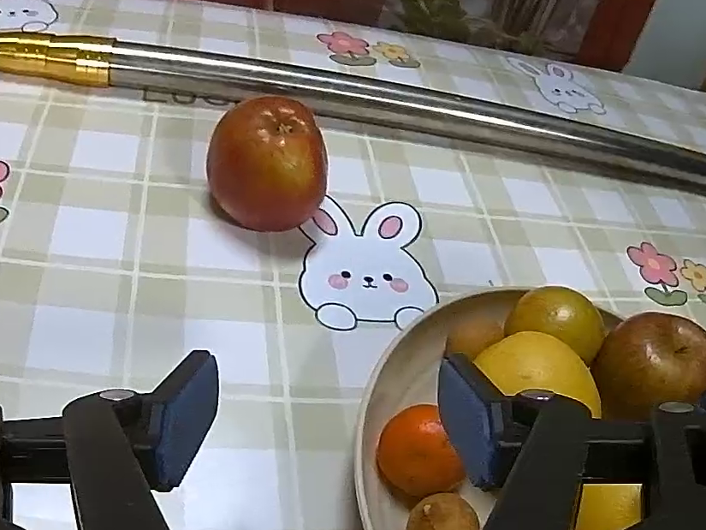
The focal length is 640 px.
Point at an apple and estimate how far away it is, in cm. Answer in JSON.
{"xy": [267, 151], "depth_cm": 29.1}
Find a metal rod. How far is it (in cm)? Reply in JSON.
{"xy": [77, 59], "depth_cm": 35.8}
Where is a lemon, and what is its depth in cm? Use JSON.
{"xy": [529, 360], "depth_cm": 22.7}
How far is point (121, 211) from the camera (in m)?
0.309
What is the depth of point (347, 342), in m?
0.286
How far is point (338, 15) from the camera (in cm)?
73.2
